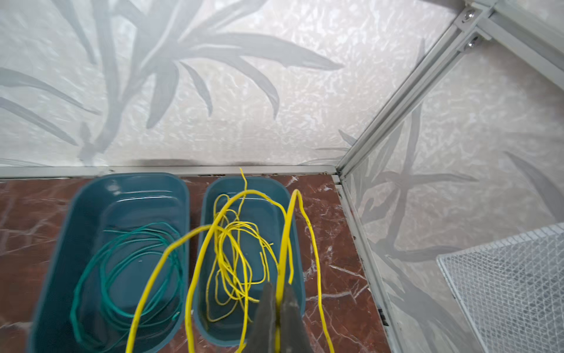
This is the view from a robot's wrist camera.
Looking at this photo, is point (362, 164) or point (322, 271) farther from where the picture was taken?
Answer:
point (362, 164)
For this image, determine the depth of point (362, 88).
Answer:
approximately 38.0 cm
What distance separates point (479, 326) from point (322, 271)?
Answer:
approximately 22.7 cm
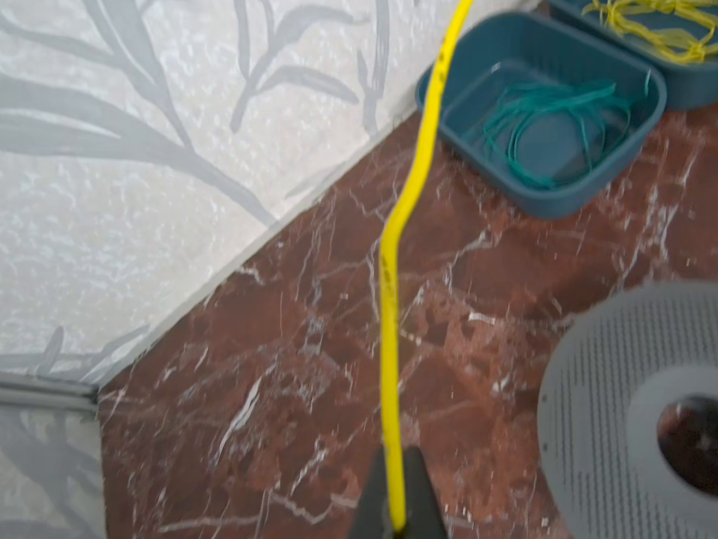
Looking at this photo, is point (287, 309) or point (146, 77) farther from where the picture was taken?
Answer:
point (287, 309)
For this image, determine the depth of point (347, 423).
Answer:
approximately 39.5 cm
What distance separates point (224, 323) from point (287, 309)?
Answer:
approximately 10.5 cm
